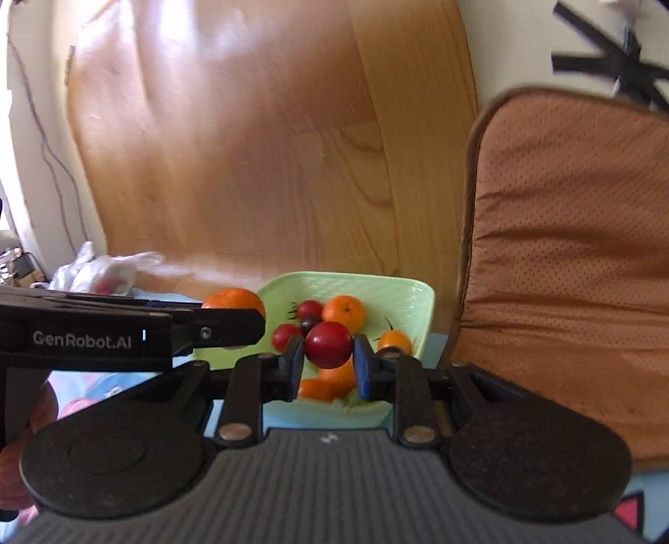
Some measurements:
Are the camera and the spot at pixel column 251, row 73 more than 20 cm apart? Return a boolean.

True

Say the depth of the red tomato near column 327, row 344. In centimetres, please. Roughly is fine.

13 cm

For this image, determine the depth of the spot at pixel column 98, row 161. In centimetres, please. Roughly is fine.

47 cm

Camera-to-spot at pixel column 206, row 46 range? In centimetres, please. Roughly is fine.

26 cm

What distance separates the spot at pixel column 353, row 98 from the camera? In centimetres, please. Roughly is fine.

24 cm

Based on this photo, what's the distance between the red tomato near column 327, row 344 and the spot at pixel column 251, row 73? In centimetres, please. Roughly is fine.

27 cm

